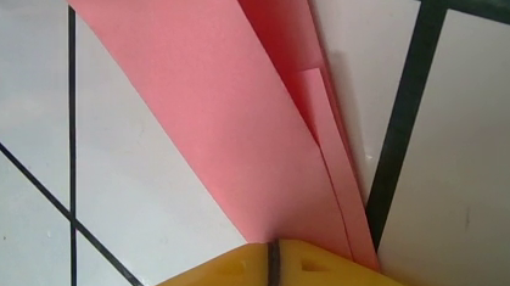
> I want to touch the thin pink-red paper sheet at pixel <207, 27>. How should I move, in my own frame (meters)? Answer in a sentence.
For the jaws to reach the thin pink-red paper sheet at pixel <207, 27>, they need to travel 0.012 m left, 0.044 m up and 0.015 m forward.
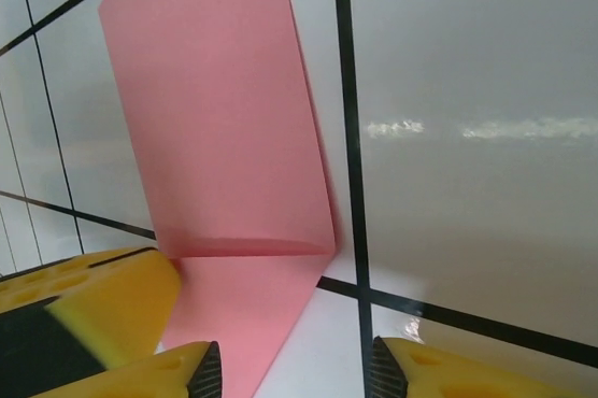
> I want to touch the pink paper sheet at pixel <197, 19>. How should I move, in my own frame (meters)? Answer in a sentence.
For the jaws to reach the pink paper sheet at pixel <197, 19>, they need to travel 0.029 m left, 0.065 m up and 0.068 m forward.
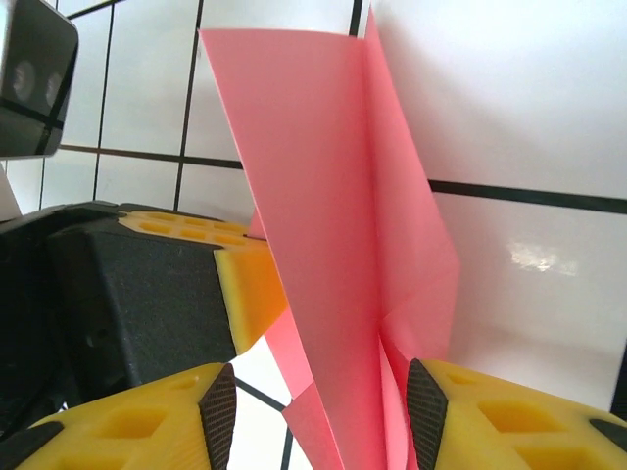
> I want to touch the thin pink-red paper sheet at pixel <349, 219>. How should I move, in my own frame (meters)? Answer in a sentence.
For the jaws to reach the thin pink-red paper sheet at pixel <349, 219>, they need to travel 0.009 m right, 0.023 m up and 0.046 m forward.
